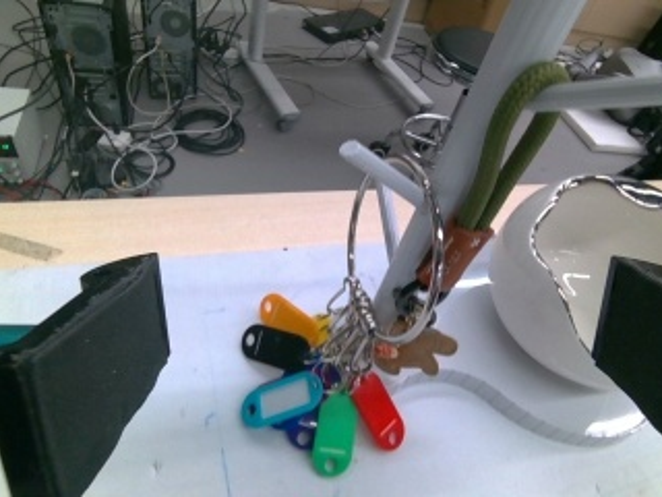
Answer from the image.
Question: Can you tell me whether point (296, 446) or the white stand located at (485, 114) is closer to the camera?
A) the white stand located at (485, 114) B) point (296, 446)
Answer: A

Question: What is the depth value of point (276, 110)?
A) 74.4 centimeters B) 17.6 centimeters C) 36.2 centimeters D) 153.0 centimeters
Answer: D

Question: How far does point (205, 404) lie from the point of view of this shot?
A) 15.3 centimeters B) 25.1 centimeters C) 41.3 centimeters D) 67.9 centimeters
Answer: B

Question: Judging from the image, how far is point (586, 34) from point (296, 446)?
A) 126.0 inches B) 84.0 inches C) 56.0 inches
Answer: A

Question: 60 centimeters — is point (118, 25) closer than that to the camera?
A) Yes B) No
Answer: B

